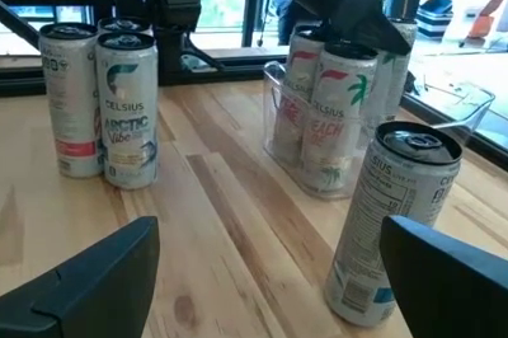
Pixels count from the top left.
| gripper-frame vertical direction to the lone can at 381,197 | Down. |
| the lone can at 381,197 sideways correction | Right 82 mm. |
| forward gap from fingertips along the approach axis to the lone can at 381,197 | 143 mm. |
